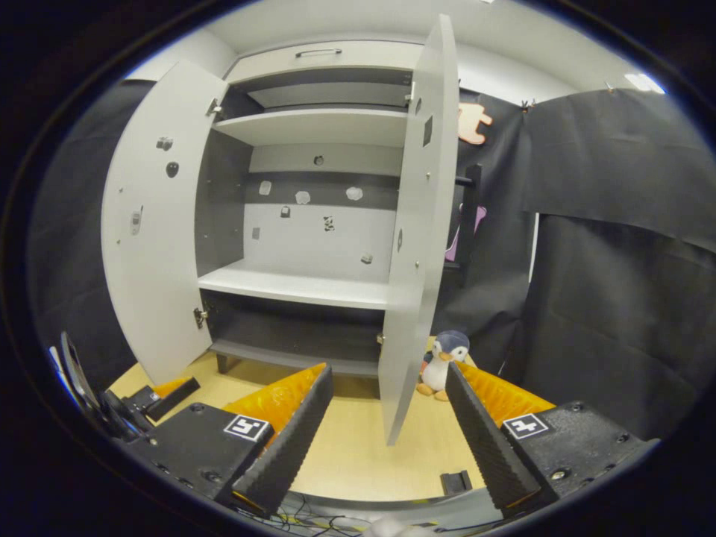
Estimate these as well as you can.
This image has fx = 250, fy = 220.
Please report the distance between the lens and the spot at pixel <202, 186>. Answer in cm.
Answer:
46.6 centimetres.
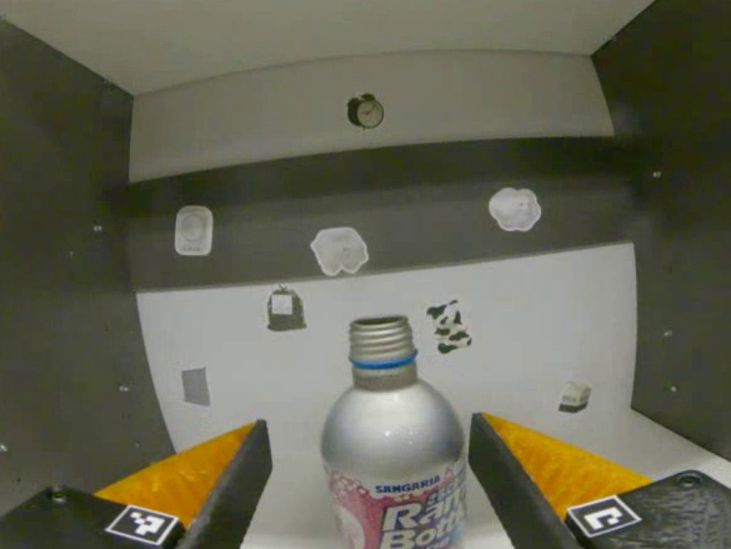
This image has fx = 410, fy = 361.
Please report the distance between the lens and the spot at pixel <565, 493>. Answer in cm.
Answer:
8.5 centimetres.
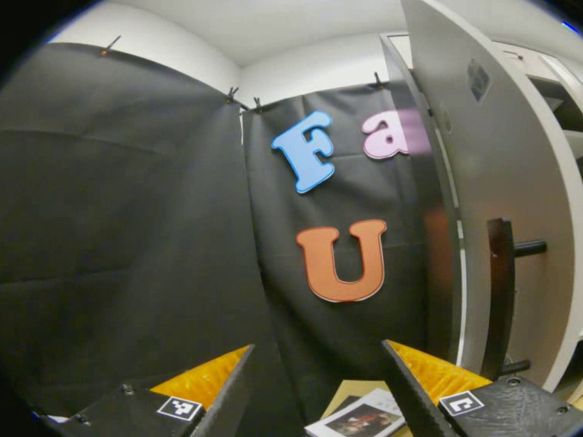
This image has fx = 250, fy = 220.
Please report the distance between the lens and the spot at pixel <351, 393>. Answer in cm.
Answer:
66.1 centimetres.
